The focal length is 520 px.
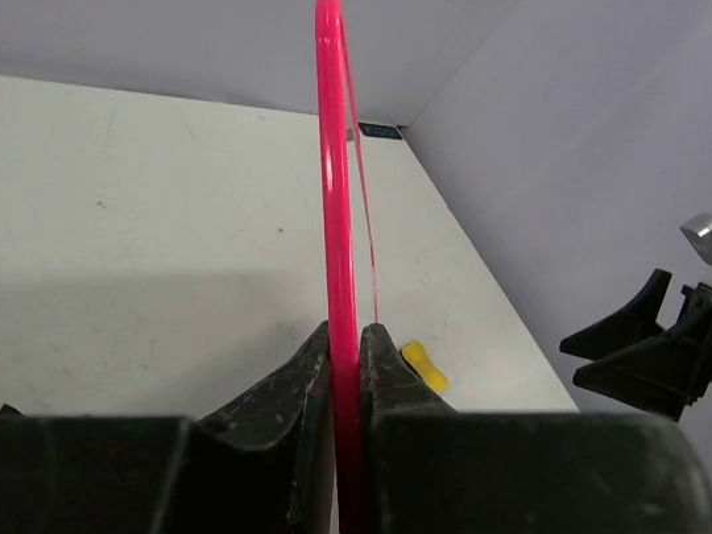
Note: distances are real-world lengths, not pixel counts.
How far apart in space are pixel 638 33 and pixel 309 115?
506 millimetres

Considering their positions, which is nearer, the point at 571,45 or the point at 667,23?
the point at 667,23

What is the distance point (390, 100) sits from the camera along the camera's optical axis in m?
0.929

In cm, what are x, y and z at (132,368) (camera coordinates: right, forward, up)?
(-19.3, 45.0, -8.8)

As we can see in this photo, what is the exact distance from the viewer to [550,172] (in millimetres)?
850

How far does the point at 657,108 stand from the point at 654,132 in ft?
0.109

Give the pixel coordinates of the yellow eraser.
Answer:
(423, 367)

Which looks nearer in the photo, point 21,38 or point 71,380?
point 71,380

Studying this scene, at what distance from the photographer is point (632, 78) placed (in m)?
0.751

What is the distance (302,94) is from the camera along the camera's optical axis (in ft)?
2.625

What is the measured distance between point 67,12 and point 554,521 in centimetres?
64.4

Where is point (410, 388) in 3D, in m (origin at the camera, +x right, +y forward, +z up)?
(0.010, 0.094, -0.022)

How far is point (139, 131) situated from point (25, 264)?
0.747 feet

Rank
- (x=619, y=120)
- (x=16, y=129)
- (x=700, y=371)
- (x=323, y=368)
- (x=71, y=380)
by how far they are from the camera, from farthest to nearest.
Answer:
1. (x=619, y=120)
2. (x=16, y=129)
3. (x=71, y=380)
4. (x=700, y=371)
5. (x=323, y=368)

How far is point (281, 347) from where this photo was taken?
1.813ft

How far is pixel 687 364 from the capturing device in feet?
1.263

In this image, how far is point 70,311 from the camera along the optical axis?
1.471 feet

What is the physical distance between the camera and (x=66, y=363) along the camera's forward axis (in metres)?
0.422

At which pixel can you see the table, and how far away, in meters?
(118, 219), 0.527 meters
